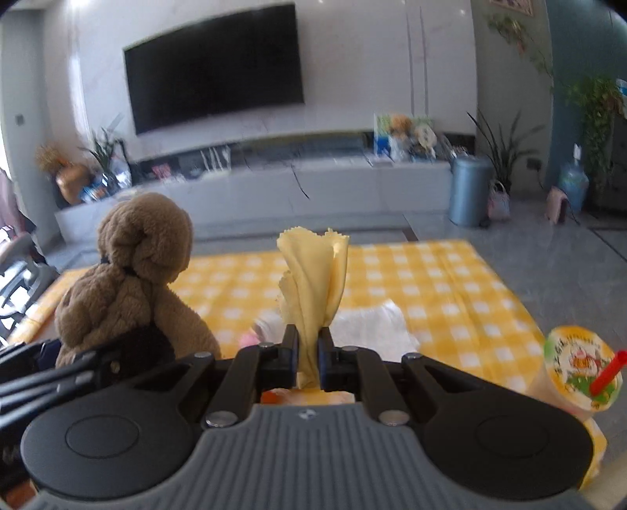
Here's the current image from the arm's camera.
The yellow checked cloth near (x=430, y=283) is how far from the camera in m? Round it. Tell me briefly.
Around 0.51 metres.
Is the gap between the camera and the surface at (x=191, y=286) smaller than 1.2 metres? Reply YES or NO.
YES
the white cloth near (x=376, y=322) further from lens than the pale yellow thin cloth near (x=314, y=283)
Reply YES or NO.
YES
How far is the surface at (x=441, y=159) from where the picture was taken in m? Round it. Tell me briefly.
Approximately 1.62 metres.
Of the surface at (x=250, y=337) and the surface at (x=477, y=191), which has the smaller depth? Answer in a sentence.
The surface at (x=250, y=337) is nearer.
